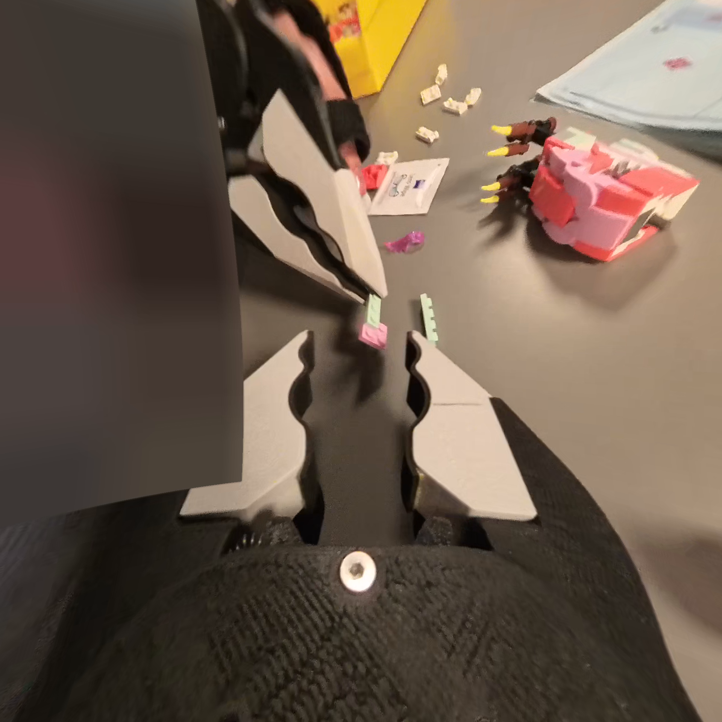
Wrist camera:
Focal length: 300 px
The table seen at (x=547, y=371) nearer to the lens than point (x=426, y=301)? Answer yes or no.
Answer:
Yes.
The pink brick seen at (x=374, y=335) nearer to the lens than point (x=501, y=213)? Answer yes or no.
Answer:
Yes.
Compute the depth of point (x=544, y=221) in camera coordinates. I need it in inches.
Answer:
6.7 in.
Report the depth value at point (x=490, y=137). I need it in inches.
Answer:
9.0 in.
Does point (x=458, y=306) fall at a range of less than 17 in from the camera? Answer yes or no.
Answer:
Yes.
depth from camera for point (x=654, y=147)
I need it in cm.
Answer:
17.3 cm.
